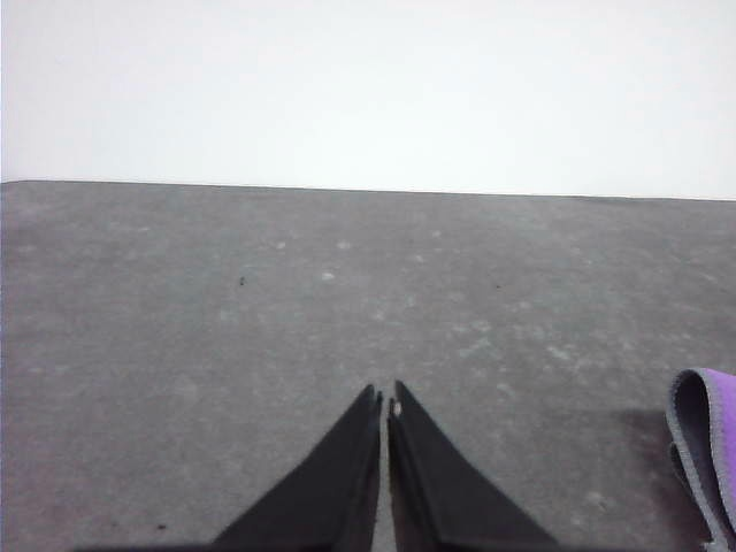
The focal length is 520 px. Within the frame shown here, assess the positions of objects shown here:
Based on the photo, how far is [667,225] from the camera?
0.676 metres

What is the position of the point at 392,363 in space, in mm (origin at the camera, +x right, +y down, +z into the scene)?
(7, 63, 372)

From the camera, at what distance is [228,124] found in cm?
68.3

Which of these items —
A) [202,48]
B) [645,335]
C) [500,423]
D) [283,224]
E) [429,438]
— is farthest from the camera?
[202,48]

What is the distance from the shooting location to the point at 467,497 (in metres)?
0.080

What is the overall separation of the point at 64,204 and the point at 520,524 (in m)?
0.676

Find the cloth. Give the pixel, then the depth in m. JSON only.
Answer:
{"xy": [704, 450], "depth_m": 0.280}

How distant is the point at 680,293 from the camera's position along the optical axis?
0.504 meters

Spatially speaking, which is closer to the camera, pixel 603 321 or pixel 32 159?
pixel 603 321

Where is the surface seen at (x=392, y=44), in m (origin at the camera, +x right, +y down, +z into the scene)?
(0.012, -0.290, 0.658)

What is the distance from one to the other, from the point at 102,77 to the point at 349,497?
71.5 cm

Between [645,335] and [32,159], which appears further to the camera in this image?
[32,159]

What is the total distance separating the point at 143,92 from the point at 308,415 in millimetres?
527

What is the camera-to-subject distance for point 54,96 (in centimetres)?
64.9

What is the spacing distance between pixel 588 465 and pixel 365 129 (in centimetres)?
52.4

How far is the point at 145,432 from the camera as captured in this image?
298 millimetres

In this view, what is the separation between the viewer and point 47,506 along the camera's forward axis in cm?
25.0

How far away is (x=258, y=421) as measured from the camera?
31.2 centimetres
